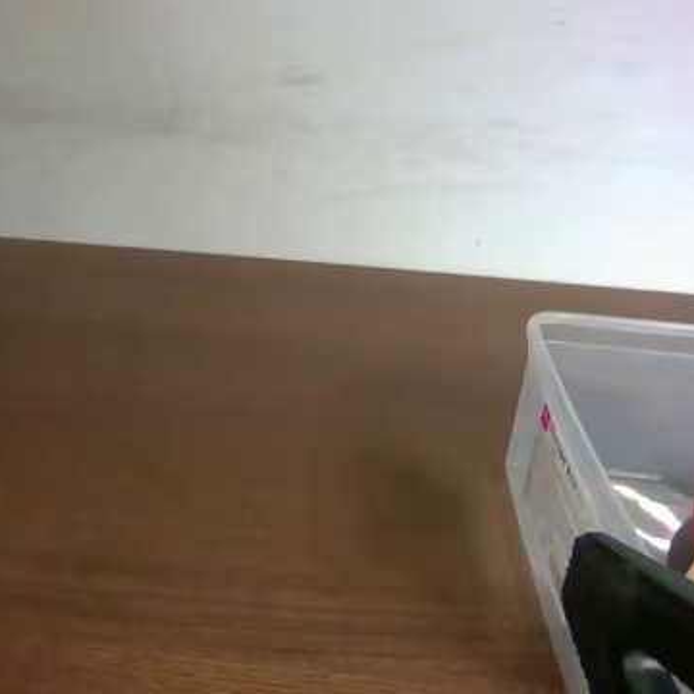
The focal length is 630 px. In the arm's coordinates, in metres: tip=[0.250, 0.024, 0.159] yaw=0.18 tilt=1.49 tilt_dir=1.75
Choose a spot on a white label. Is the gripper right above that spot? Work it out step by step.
White label: pixel (561, 507)
Spot straight below the gripper: below the picture
Gap right in the picture ≈ 0.135 m
Gap up in the picture ≈ 0.138 m
Picture right, in the arm's axes = (cos(yaw), sin(yaw)) = (cos(0.18), sin(0.18)) = (0.984, 0.179)
Picture up, in the arm's axes = (-sin(yaw), cos(yaw)) = (-0.179, 0.984)
Move = gap right × picture right + gap up × picture up = 0.135 × (0.984, 0.179) + 0.138 × (-0.179, 0.984) = (0.108, 0.160) m
Goal = tip + move = (0.250, 0.024) + (0.108, 0.160) = (0.358, 0.184) m
Distance to move = √(0.108² + 0.160²) = 0.193 m
Lined up (within 0.02 m)? 0.193 ≥ 0.02, so no
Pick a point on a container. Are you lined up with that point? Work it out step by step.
Container: pixel (660, 401)
Spot straight below the gripper: below the picture
Gap right in the picture ≈ 0.221 m
Gap up in the picture ≈ 0.218 m
Picture right, in the arm's axes = (cos(yaw), sin(yaw)) = (cos(0.18), sin(0.18)) = (0.984, 0.179)
Picture up, in the arm's axes = (-sin(yaw), cos(yaw)) = (-0.179, 0.984)
Move = gap right × picture right + gap up × picture up = 0.221 × (0.984, 0.179) + 0.218 × (-0.179, 0.984) = (0.178, 0.254) m
Goal = tip + move = (0.250, 0.024) + (0.178, 0.254) = (0.428, 0.278) m
Distance to move = √(0.178² + 0.254²) = 0.310 m
Lined up (within 0.02 m)? 0.310 ≥ 0.02, so no
